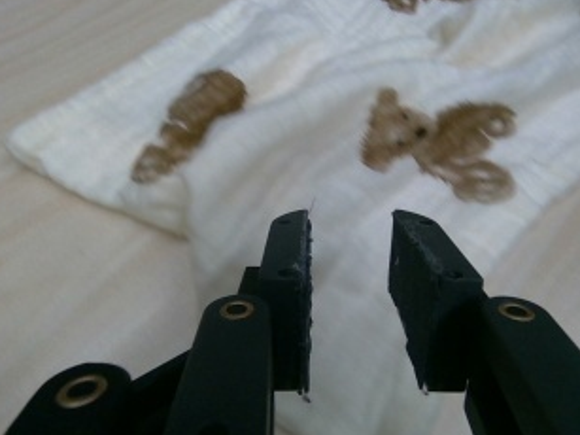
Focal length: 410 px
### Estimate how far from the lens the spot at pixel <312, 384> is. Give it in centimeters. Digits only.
14.4

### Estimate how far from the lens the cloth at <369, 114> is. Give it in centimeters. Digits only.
19.8

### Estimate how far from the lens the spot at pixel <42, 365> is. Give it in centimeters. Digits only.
14.7

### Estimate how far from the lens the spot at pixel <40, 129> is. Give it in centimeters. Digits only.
19.1

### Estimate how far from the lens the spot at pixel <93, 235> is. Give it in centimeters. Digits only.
16.9

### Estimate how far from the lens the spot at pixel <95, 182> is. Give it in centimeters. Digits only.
17.9

